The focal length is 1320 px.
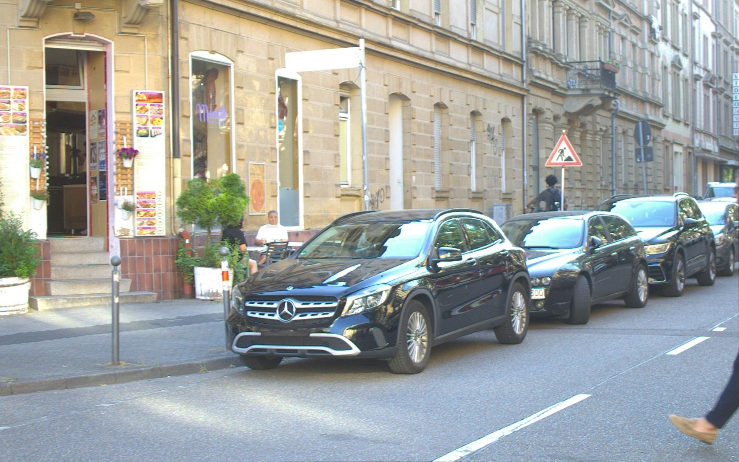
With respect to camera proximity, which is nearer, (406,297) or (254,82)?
(406,297)

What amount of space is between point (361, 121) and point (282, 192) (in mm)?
4445

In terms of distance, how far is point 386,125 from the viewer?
27441 millimetres

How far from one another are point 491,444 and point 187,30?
12.5 m

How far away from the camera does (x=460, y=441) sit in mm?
8611

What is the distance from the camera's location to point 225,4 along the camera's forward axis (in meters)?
20.7

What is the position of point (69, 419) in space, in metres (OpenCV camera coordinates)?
(-2.24, 1.44, 9.90)

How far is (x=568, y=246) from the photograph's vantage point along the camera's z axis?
19272 mm

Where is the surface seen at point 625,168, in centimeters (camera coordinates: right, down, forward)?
(964, -214, 4924)

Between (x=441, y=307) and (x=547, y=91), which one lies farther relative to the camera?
(x=547, y=91)

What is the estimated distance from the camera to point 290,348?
461 inches

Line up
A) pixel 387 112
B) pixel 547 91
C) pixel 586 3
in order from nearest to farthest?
pixel 387 112 < pixel 547 91 < pixel 586 3

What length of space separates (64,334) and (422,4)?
16079 millimetres

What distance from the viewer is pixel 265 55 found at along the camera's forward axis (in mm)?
22174

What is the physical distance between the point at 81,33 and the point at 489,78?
650 inches

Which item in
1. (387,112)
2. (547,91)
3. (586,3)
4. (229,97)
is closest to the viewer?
(229,97)

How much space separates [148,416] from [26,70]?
946 centimetres

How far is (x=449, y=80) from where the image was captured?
102 ft

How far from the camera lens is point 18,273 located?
17550 mm

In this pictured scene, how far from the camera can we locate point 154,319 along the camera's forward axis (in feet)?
55.3

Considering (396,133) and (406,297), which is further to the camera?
(396,133)

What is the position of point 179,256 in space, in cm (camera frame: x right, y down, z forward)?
(-274, 43, 1931)

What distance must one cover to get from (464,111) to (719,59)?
47.5 meters
